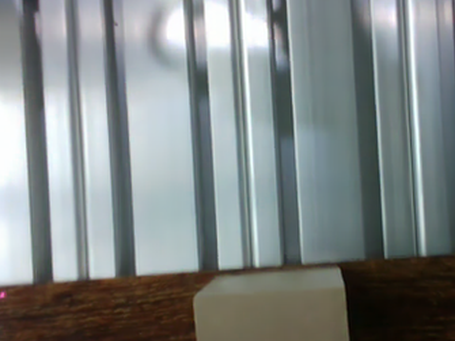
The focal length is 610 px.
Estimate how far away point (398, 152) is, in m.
0.292
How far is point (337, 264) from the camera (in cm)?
29.0
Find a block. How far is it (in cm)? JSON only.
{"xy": [272, 321], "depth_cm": 23.0}
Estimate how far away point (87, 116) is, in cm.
29.8
